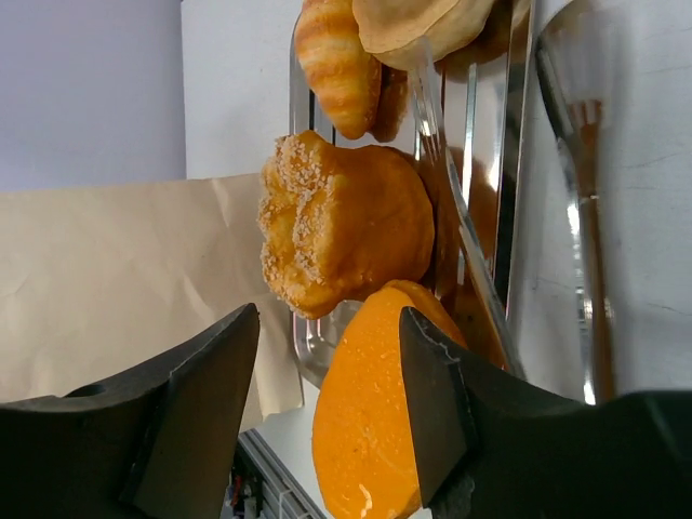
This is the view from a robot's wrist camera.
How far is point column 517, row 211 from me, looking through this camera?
22.2 centimetres.
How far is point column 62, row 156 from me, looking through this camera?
73.8 centimetres.
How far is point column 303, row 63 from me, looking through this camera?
30.4 centimetres.
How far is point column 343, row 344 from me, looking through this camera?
26.4 centimetres.
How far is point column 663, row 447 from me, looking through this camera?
3.2 centimetres.
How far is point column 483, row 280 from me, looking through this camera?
24.2 centimetres.
